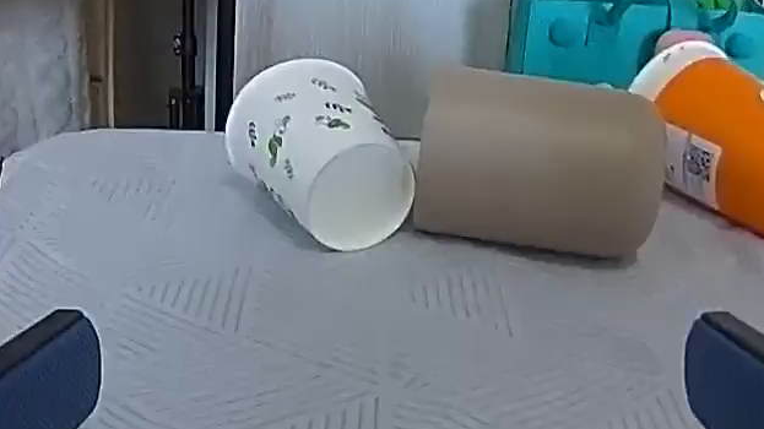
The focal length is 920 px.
**Question:** Were this image turned on its side counterclockwise, would the plain brown paper cup at pixel (545, 164) be shown below or above the orange cup at pixel (749, 153)?
**Answer:** Below

**Question:** With image x growing to the right, if the target is the orange cup at pixel (749, 153) and the gripper is at the plain brown paper cup at pixel (545, 164), is the error (target x minus gripper x) positive or negative?
**Answer:** Positive

**Question:** To keep a napkin apart from the teal bag at pixel (586, 26), which side of the photo, right or left, should it be placed on?
**Answer:** Left

